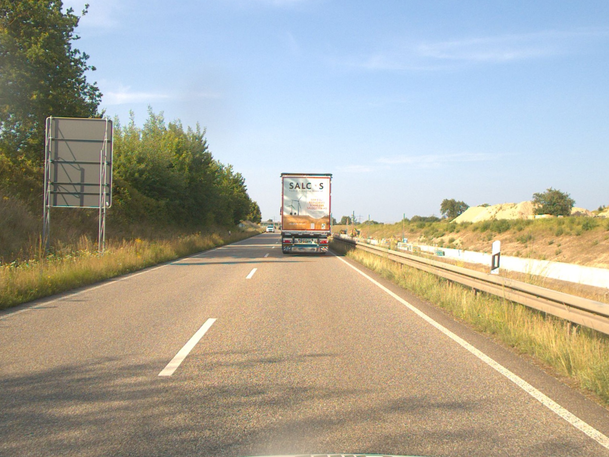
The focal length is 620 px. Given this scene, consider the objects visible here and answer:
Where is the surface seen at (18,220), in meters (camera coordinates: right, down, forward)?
(-10.71, -0.29, 23.33)

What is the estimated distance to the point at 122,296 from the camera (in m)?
13.8

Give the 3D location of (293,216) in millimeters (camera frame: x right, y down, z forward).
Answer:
(-530, -560, 30798)

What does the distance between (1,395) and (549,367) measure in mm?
5686

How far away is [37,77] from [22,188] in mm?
4916

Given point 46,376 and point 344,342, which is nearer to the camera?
point 46,376

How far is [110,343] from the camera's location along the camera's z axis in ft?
26.5

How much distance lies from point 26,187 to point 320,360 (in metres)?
26.7

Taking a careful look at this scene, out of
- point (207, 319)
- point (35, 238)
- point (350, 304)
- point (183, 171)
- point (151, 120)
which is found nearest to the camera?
point (207, 319)

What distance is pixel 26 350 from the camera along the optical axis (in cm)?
759

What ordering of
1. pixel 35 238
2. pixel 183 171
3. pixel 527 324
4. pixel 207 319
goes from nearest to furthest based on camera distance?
pixel 527 324 < pixel 207 319 < pixel 35 238 < pixel 183 171

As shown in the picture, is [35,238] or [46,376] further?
[35,238]

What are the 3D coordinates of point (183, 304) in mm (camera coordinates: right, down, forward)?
(-2383, 1430, 12263)

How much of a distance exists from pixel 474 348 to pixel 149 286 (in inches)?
395

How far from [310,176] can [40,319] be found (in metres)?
21.4

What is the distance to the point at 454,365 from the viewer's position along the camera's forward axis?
22.9 feet

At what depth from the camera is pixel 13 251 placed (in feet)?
64.3

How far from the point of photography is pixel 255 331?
9.11 meters

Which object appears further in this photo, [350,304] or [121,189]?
[121,189]

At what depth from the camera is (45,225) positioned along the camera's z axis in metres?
22.3

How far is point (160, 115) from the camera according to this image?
5757 cm

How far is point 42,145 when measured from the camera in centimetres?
2774

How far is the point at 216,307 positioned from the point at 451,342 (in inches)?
194
